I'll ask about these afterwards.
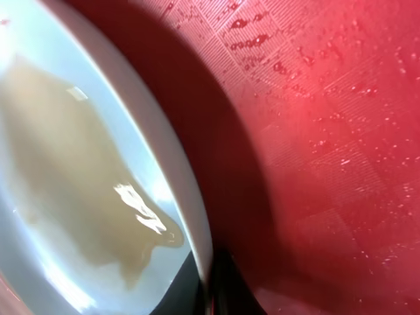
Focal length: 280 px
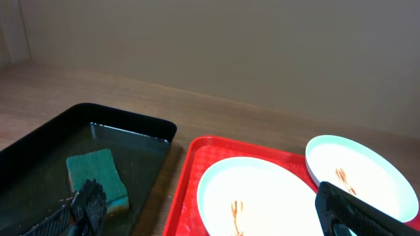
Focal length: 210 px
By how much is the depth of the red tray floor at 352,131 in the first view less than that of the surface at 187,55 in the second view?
50.8 centimetres
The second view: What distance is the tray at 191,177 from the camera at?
32.9 centimetres
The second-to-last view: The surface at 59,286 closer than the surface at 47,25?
No
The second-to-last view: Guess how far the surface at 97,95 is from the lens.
9.2 centimetres
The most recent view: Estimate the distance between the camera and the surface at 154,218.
26.2 centimetres
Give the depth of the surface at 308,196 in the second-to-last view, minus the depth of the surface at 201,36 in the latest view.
-47.1 centimetres
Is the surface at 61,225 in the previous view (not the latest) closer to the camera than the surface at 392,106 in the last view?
Yes
